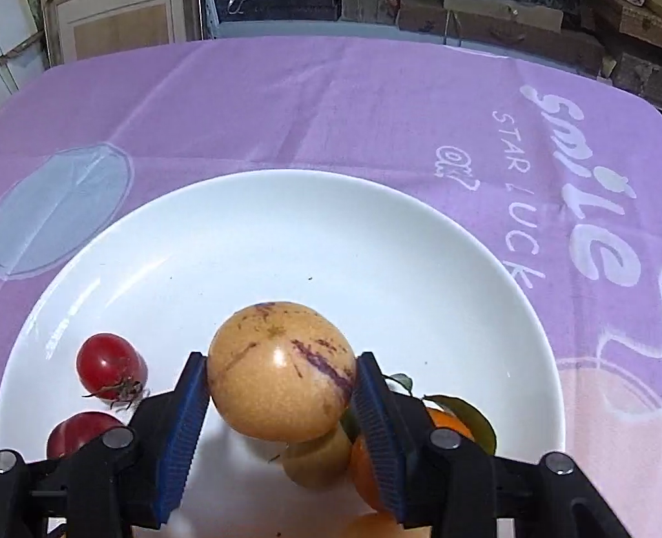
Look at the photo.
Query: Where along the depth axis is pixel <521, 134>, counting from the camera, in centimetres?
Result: 30.2 cm
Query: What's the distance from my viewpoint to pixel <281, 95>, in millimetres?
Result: 341 mm
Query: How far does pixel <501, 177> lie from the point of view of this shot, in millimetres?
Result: 269 mm
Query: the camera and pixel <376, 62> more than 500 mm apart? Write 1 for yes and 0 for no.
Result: 0
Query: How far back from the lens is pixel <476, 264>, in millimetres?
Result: 180 mm
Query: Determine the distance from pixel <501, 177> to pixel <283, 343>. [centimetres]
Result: 23.1 cm
